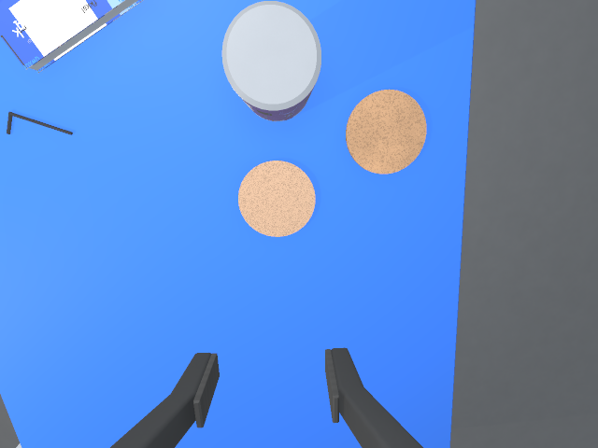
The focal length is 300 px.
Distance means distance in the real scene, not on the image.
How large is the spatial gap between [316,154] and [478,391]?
1363 millimetres

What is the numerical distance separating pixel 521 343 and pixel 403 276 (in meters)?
1.15

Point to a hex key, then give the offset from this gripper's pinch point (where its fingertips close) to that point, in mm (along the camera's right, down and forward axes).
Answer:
(32, 120), offset (-275, -161, 211)

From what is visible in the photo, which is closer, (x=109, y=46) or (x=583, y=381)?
(x=109, y=46)

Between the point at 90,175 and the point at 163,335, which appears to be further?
the point at 163,335

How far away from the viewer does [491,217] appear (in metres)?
1.04

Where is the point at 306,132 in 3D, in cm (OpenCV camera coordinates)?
(0.8, -10.4, 33.9)

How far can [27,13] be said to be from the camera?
28.7 centimetres

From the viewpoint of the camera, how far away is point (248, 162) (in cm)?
34.5

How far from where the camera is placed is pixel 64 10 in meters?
0.29

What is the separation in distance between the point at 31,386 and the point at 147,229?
283mm

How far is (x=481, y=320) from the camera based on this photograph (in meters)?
1.14

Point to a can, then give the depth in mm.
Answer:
(272, 59), 220 mm

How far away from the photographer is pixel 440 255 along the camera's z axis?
38.3cm

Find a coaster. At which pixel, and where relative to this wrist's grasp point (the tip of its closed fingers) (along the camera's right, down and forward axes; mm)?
(277, 198), offset (-16, -81, 242)

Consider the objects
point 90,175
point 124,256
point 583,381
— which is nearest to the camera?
point 90,175

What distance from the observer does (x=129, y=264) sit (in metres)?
0.37

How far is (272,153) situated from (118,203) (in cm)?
18.9

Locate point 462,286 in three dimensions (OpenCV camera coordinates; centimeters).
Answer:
(59.8, 22.8, 110.2)

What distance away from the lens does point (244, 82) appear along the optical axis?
22.3 cm
